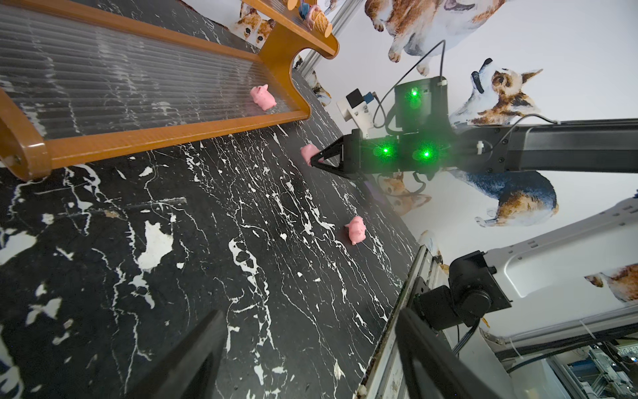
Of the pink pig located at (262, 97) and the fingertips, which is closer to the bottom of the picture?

the fingertips

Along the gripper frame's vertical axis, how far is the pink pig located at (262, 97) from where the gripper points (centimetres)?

up 5.3 centimetres

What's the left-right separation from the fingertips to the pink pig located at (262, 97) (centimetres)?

left 8.9 centimetres

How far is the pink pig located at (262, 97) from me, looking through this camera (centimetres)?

40.4 centimetres

